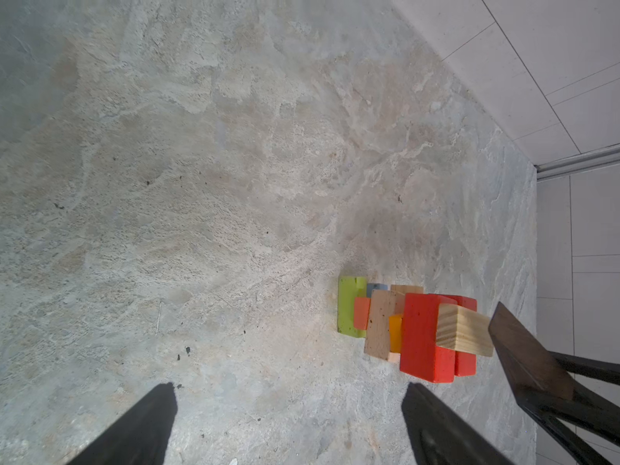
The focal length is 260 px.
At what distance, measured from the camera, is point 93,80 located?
19.0 cm

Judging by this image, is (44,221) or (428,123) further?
(428,123)

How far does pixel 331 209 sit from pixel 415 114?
23.9 centimetres

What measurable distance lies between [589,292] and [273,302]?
2.548ft

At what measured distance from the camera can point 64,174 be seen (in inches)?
6.76

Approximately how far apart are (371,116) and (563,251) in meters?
0.661

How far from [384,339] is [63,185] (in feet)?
0.912

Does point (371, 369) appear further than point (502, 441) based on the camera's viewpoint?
No

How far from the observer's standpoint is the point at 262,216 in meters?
0.258

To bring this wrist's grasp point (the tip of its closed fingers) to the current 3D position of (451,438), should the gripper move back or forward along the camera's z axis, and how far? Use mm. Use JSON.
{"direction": "back", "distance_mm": 21}

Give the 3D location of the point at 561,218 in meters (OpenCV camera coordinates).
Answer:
(0.637, -0.030, 0.718)

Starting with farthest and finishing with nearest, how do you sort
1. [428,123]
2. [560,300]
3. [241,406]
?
[560,300] > [428,123] > [241,406]

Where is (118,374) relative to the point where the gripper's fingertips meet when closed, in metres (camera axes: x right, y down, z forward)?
(-0.132, 0.041, 0.084)

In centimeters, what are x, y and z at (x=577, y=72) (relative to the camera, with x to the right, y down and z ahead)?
(47.1, -26.4, 51.9)

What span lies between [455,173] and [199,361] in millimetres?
488

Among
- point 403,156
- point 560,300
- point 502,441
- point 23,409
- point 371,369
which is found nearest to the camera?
point 23,409

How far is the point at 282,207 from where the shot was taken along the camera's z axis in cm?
27.2

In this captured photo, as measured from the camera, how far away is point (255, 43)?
277mm

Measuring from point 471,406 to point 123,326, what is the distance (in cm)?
52.5

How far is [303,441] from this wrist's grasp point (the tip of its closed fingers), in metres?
0.218

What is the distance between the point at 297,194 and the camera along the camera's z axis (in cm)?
28.5

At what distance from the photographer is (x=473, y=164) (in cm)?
53.1

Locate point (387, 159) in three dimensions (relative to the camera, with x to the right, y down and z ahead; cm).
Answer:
(10.7, -9.4, 38.2)

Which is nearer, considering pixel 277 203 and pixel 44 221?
pixel 44 221

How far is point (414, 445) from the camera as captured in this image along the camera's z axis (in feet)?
0.295

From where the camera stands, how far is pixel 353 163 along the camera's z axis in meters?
0.342

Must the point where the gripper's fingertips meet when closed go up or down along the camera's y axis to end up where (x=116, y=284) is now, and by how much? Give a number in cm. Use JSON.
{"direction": "up", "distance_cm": 2.0}
